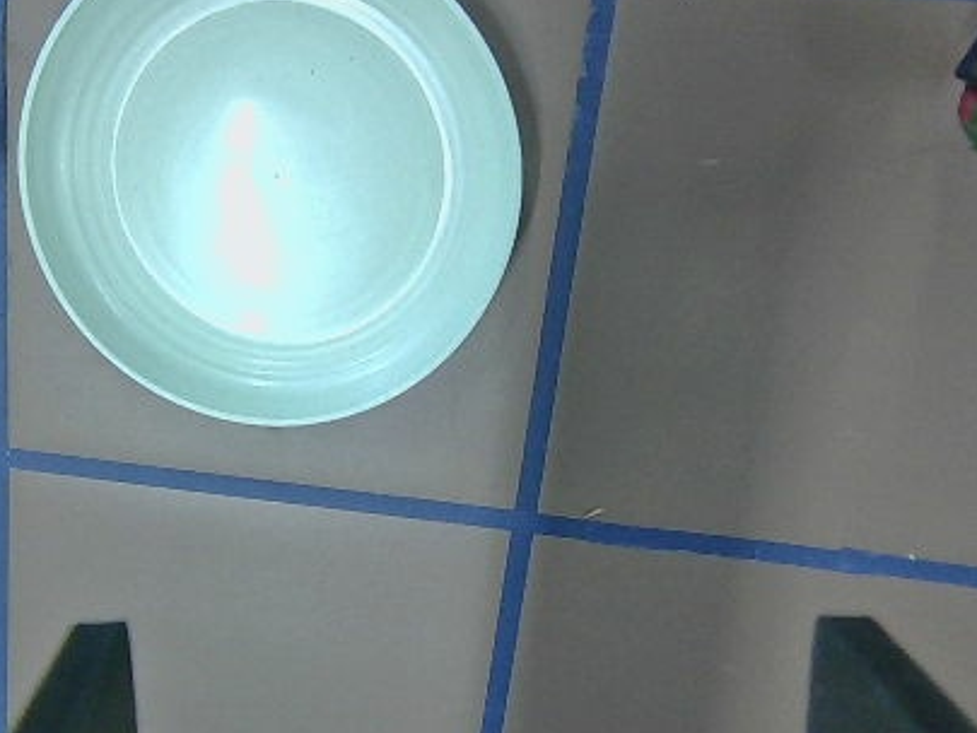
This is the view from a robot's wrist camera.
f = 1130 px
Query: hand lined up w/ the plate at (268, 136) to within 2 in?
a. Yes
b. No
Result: b
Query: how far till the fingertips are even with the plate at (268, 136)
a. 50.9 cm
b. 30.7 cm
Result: b
